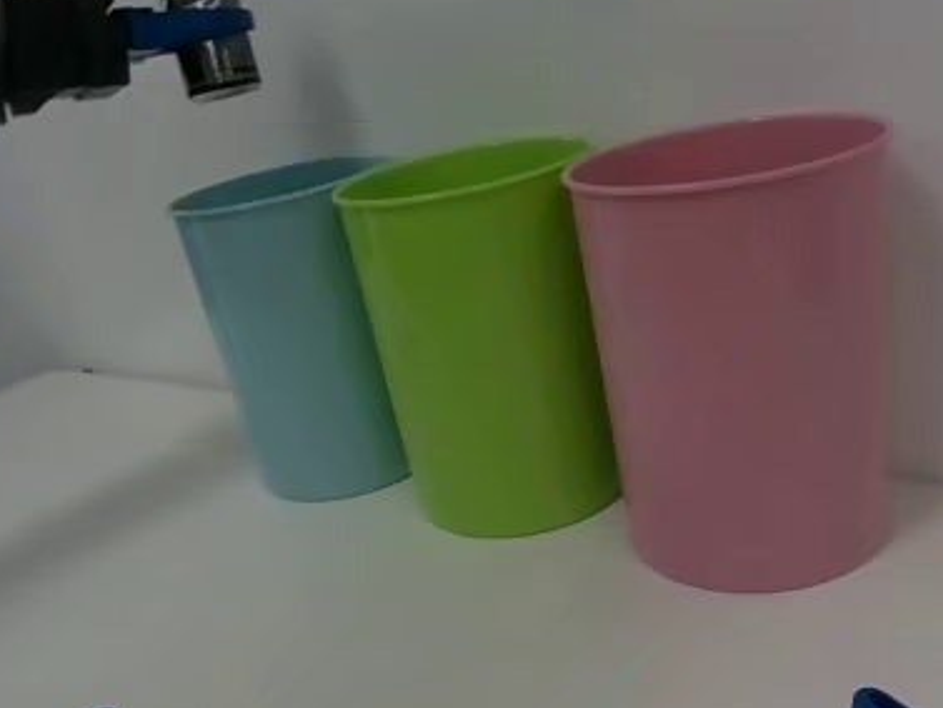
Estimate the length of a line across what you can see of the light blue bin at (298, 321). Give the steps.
Actual span ~ 24.3 cm
Edges: (277, 169), (303, 500)
Span in the image = sqrt((303 - 277)**2 + (500 - 169)**2) = 332 px
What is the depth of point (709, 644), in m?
0.472
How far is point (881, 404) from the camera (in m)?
0.474
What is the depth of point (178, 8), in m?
0.554
